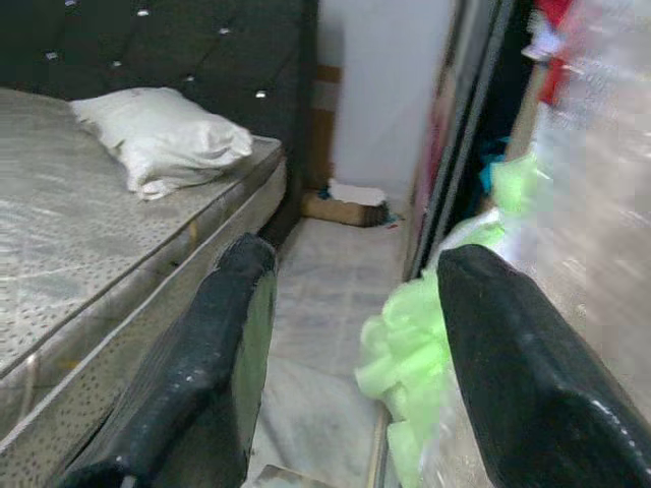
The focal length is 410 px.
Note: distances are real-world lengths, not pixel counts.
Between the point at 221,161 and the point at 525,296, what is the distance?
3.526ft

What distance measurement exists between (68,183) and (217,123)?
1.289 feet

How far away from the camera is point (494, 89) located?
909mm

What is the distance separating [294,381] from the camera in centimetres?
108.5

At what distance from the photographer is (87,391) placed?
2.083 feet

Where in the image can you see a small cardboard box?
[344, 208]

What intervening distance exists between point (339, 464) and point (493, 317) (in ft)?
3.17

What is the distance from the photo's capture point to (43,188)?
0.98m

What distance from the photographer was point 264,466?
0.88m

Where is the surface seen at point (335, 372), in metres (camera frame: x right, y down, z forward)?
(0.025, 0.364, 1.126)

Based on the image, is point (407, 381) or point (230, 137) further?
point (230, 137)

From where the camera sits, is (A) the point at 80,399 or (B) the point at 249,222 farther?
(B) the point at 249,222

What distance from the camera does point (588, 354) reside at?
0.202 ft

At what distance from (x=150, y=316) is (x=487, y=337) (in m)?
0.79

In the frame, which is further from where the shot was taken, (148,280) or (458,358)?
(148,280)

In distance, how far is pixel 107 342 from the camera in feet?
2.19

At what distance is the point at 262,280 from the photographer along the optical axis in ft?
0.26

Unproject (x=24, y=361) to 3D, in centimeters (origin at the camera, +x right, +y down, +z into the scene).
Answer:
(-40.2, 16.3, 55.0)
